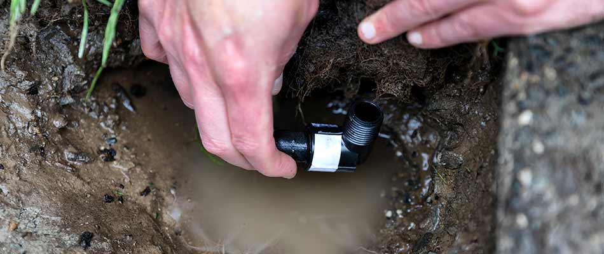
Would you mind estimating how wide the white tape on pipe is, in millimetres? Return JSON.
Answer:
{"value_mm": 17}
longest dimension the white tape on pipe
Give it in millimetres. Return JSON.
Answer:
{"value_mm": 25}
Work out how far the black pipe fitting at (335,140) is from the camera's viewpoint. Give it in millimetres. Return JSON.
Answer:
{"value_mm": 433}
